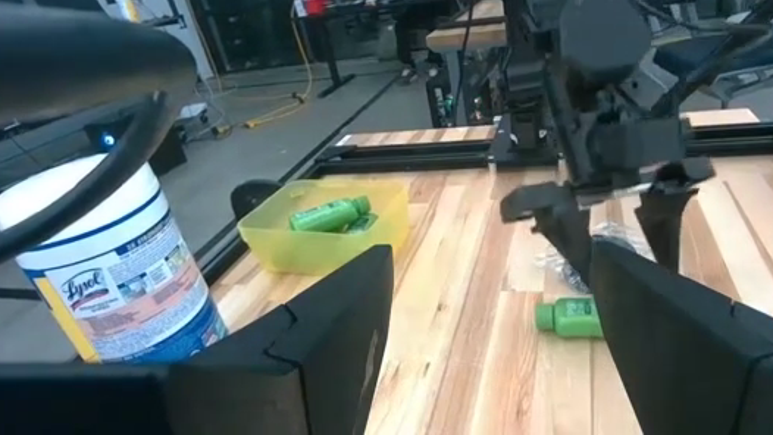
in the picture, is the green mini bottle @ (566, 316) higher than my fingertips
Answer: No.
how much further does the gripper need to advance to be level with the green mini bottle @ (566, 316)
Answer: I'd say 0.256 metres.
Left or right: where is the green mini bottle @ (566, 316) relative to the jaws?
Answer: Right, that's it.
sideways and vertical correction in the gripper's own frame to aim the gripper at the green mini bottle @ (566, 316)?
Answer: Move 0.088 metres right and 0.205 metres down.
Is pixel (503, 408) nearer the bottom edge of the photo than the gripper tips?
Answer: Yes.
